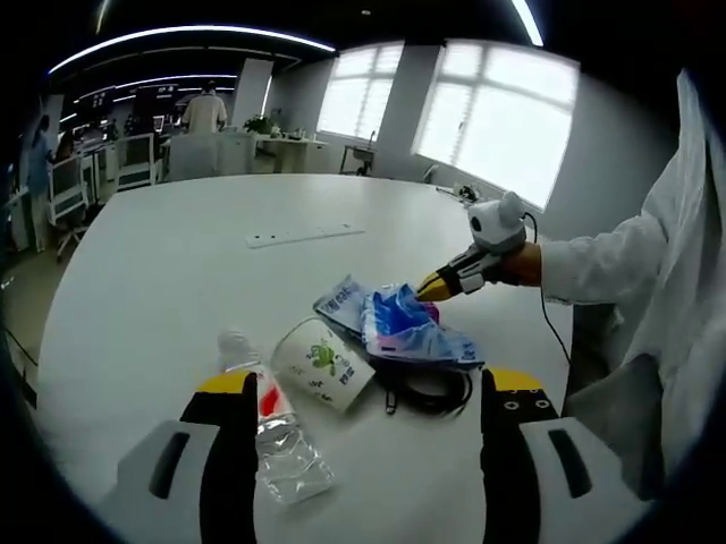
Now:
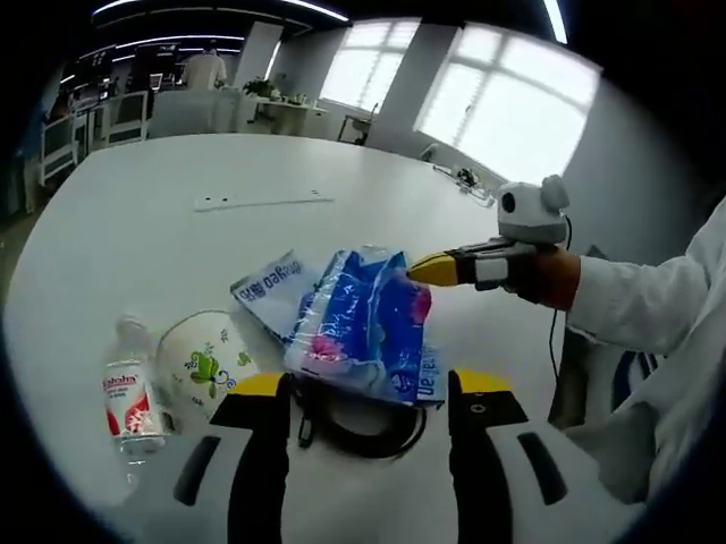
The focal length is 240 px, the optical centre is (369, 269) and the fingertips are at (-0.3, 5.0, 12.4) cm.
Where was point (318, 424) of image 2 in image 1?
[398, 394]
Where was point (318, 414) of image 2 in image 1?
[398, 386]
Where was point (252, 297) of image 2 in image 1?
[330, 310]
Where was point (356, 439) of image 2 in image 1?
[429, 400]
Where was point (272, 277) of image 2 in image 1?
[341, 295]
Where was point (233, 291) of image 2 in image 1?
[315, 308]
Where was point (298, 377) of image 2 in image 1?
[379, 362]
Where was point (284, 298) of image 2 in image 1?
[354, 309]
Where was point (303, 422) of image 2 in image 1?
[388, 393]
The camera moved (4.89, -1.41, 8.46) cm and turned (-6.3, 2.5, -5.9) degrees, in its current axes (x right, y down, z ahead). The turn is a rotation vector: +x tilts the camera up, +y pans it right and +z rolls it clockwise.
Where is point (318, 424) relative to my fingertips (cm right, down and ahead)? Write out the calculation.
Same point in image 1: (398, 394)
Lens distortion: too large to triangulate
Depth by eye ~ 16.3 cm
Right of the camera ~ -4.2 cm
Down from the camera ~ 12.7 cm
Offset = (right, down, depth) - fingertips = (-4.2, 12.7, 16.3) - (-0.3, 5.0, 12.4) = (-3.9, 7.7, 3.9) cm
Would closing now pinch that exact spot? no
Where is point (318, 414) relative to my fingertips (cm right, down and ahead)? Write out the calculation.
Same point in image 1: (398, 386)
Lens distortion: too large to triangulate
Depth by eye ~ 15.8 cm
Right of the camera ~ -4.0 cm
Down from the camera ~ 11.2 cm
Offset = (right, down, depth) - fingertips = (-4.0, 11.2, 15.8) - (-0.3, 5.0, 12.4) = (-3.7, 6.2, 3.4) cm
Would closing now pinch that exact spot? no
